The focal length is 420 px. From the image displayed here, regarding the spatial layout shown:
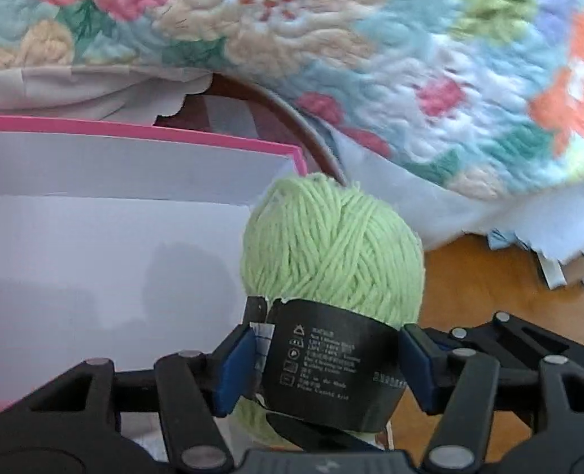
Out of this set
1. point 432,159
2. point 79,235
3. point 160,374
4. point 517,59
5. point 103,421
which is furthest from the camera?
point 432,159

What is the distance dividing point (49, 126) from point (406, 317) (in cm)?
28.0

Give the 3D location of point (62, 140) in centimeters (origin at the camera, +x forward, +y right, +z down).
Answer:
(28.8, -17.9, -7.4)

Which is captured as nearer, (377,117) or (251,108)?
(377,117)

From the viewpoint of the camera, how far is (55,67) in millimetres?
291

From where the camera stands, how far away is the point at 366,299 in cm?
14.3

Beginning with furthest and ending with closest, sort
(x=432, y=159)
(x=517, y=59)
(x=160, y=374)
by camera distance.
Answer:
1. (x=432, y=159)
2. (x=517, y=59)
3. (x=160, y=374)

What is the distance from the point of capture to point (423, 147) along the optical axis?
36.2 cm

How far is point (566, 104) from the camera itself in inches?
12.20

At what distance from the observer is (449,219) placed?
1.451 feet

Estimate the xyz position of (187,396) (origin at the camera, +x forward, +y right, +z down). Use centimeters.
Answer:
(8.0, -2.2, 3.2)

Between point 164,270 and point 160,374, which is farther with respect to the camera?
point 164,270

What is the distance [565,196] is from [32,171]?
0.678 metres

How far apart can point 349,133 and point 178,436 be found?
1.113 feet

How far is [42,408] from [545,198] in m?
0.665

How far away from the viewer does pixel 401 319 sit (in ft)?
0.482

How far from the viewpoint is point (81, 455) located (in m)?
0.057

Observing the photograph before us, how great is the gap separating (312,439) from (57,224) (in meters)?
0.314

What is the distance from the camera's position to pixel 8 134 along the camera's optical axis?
26.2 centimetres

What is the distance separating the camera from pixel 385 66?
0.291 m

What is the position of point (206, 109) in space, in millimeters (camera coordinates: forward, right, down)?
(437, -93, -137)

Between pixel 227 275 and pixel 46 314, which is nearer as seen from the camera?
pixel 46 314

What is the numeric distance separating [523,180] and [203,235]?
1.067ft
